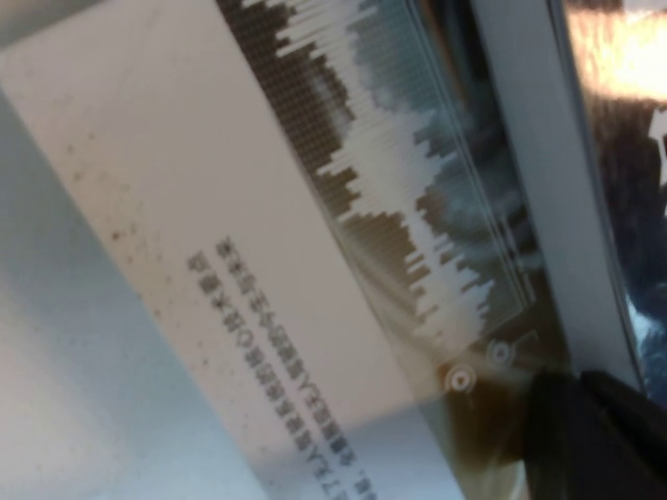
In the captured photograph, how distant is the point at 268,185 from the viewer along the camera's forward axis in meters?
0.089

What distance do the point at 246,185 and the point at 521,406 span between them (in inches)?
2.59

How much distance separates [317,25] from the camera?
0.089 metres

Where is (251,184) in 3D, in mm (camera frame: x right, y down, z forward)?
(-11, -10, 88)

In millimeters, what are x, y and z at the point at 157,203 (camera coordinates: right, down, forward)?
(-23, -7, 84)

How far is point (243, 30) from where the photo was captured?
8.5cm

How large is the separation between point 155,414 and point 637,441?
72 millimetres

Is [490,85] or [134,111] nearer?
[134,111]

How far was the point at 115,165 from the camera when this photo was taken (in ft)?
0.266

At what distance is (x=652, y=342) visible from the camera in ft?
0.394

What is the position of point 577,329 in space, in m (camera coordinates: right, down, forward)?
(0.045, 0.013, 0.115)

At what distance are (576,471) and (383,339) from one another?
34mm

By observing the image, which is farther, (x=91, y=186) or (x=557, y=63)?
(x=557, y=63)

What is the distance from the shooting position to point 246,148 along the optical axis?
0.087 meters

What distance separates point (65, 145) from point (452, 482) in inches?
3.29

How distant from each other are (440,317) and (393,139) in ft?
0.101

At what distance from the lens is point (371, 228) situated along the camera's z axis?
97mm

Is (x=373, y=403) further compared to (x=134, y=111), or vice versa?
(x=373, y=403)

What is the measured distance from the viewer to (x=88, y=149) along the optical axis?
0.080m

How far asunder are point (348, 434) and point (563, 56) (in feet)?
0.227

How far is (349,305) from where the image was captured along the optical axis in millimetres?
98
